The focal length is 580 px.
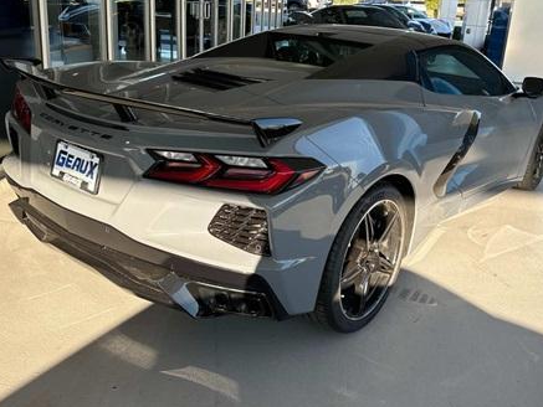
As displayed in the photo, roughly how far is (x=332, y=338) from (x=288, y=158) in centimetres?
99

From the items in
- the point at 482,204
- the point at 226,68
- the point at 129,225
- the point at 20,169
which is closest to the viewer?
the point at 129,225

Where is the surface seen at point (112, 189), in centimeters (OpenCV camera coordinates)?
(-57, -5, 209)

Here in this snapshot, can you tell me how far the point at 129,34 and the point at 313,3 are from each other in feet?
92.4

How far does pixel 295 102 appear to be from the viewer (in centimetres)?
244

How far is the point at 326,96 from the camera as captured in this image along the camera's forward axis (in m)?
2.54

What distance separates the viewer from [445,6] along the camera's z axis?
1190 inches

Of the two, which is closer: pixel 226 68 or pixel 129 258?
pixel 129 258

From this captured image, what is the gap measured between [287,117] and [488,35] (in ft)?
45.6

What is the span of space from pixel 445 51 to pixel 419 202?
1130 mm

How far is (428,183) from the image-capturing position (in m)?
2.83

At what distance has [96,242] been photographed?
2.17 m

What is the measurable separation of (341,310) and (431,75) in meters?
1.45

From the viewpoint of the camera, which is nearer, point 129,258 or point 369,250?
point 129,258

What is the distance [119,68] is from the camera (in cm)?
309

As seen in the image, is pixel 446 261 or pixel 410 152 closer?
pixel 410 152

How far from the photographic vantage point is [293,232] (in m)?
2.03

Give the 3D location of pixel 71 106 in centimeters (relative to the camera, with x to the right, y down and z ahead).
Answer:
(-80, -39, 234)

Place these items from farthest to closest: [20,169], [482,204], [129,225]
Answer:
1. [482,204]
2. [20,169]
3. [129,225]

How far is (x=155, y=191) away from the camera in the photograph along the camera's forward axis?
2.00 meters

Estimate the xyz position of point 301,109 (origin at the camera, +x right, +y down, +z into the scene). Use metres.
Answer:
(0.12, -0.38, 2.34)

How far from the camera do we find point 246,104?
240 cm

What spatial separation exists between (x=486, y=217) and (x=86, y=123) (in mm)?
2934
